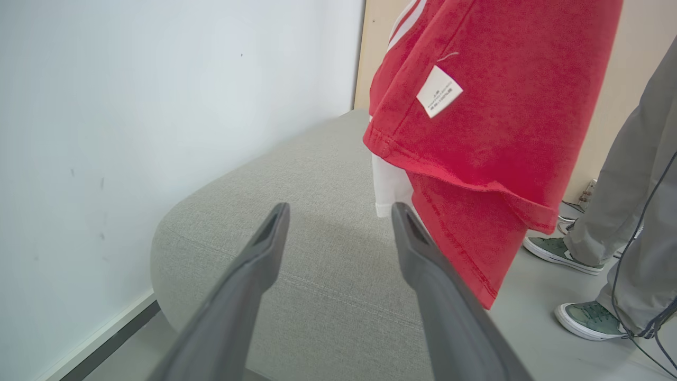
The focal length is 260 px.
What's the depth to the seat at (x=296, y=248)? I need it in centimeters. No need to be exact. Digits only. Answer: 36
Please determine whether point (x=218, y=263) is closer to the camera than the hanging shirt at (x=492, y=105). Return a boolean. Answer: false
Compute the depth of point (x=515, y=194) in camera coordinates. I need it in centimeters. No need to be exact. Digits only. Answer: 18
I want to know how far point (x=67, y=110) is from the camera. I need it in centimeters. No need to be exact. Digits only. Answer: 34
